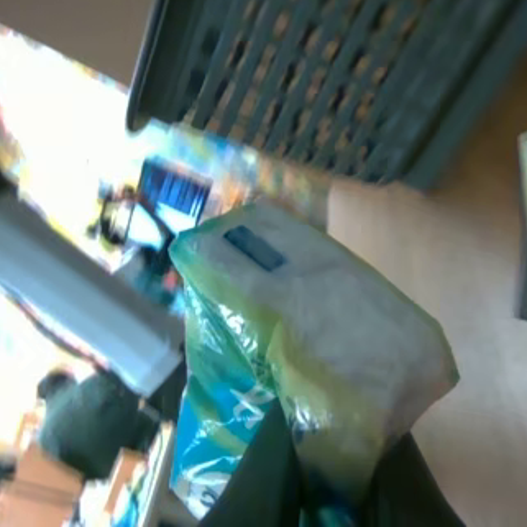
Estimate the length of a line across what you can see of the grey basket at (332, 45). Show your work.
Actual span ≈ 30.8 cm
Opposite edges: (140, 61), (513, 61)
Apparent span = 513 - 140 = 373 px
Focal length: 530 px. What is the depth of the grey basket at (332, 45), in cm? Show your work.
Distance = focal length × actual span / apparent span = 530 × 30.8 / 373 = 43.8 cm
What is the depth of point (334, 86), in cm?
45.7
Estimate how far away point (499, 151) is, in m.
0.411
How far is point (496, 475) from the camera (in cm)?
27.7
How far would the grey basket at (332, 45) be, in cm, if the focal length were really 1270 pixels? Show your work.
Distance = focal length × actual span / apparent span = 1270 × 30.8 / 373 = 104.9 cm
